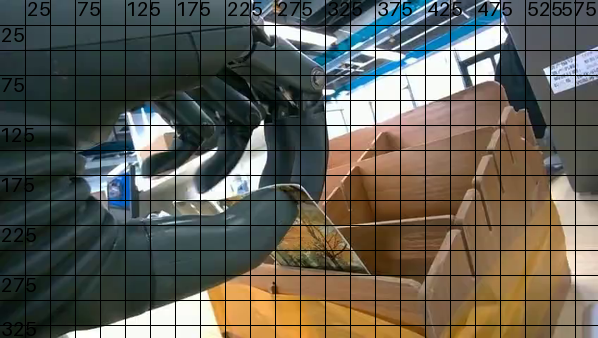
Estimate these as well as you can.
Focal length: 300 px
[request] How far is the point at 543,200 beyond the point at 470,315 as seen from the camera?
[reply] Roughly 6.6 cm.
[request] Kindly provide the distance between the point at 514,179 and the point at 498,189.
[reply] About 2.4 cm.
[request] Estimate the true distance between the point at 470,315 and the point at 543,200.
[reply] Around 11.2 cm.
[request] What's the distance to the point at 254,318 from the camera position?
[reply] 20.8 cm or so.
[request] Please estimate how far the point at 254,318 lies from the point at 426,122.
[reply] Estimated: 19.3 cm.
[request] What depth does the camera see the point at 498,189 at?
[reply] It's 14.4 cm away.
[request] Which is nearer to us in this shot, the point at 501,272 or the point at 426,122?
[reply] the point at 501,272
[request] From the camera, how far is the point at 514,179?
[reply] The point at 514,179 sits about 15.9 cm away.
